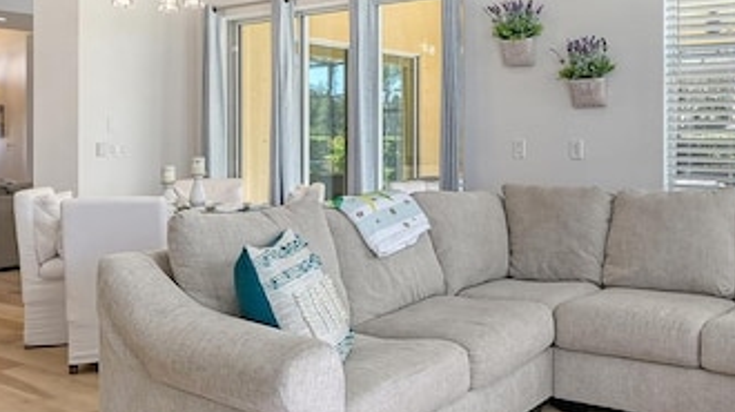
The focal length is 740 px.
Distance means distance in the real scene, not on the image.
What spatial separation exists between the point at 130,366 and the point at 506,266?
186 cm

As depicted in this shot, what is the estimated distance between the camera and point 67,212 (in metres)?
4.15

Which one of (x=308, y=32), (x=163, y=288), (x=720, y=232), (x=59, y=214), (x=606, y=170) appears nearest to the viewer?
(x=163, y=288)

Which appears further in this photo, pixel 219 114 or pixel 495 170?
pixel 219 114

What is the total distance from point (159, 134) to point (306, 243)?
389 centimetres

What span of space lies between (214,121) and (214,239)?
3.65 m

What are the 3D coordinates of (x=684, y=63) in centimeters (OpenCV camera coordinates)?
(171, -76, 374)

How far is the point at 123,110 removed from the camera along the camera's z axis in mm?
6103

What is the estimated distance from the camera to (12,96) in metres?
12.5

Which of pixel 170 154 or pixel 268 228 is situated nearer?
pixel 268 228

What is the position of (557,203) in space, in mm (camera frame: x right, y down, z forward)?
(963, -7, 3676)

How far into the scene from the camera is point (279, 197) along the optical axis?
5780 millimetres

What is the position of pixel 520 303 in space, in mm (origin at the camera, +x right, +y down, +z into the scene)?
(643, 411, 3106)

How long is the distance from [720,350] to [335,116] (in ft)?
11.9

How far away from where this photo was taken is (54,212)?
4.77 m

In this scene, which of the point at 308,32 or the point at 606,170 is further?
the point at 308,32

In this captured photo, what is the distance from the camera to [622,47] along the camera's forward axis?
391 cm

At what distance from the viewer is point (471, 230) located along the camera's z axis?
11.9 ft

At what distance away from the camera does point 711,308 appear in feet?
9.52

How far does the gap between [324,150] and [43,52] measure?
2.15 meters

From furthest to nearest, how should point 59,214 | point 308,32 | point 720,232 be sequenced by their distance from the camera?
point 308,32 → point 59,214 → point 720,232

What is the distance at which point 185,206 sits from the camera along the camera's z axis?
447 centimetres

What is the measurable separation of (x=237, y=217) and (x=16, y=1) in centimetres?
758
